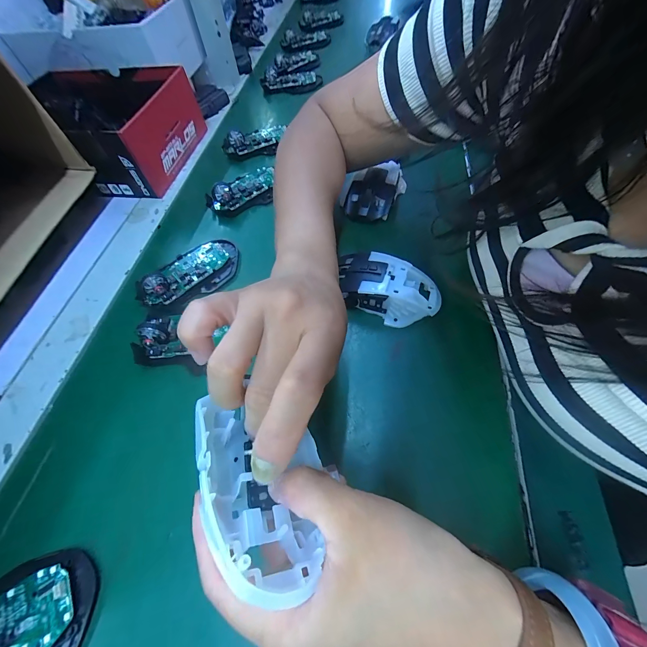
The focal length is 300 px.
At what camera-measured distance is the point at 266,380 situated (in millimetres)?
138

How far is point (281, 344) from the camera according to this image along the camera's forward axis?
0.141 metres

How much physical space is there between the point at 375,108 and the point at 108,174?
0.358 meters

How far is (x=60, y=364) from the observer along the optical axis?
0.965 feet

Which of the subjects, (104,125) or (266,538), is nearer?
(266,538)

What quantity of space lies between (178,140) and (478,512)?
575 mm

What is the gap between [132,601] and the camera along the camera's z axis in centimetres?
19.8

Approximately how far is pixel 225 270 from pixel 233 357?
231 millimetres

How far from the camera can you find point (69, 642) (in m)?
0.188

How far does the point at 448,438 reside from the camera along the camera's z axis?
10.22 inches

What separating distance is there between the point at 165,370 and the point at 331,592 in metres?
0.237

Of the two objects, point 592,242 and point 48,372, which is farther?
point 48,372

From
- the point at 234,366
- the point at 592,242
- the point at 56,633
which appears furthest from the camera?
the point at 56,633

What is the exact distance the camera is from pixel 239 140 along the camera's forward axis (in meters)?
0.451

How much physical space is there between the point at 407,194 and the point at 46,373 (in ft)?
1.468

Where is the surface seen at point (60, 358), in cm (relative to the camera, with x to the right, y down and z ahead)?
(-26.5, 3.5, 29.8)

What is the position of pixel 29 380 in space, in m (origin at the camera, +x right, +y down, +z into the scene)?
(-0.286, 0.055, 0.288)

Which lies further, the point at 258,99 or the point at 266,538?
the point at 258,99

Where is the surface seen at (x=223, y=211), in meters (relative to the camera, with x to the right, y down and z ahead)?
(-0.132, -0.148, 0.390)

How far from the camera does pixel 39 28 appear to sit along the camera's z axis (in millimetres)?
456

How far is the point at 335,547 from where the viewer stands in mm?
123

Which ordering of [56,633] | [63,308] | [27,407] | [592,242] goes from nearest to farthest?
[592,242] < [56,633] < [27,407] < [63,308]

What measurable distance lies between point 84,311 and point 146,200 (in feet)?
0.608
